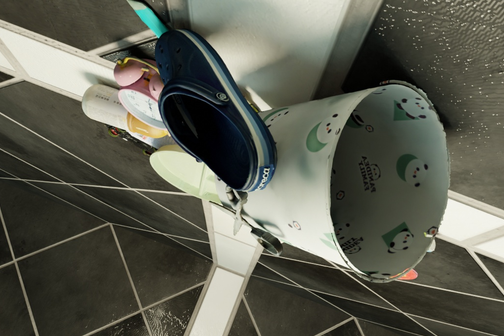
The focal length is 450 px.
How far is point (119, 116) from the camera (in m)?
0.80
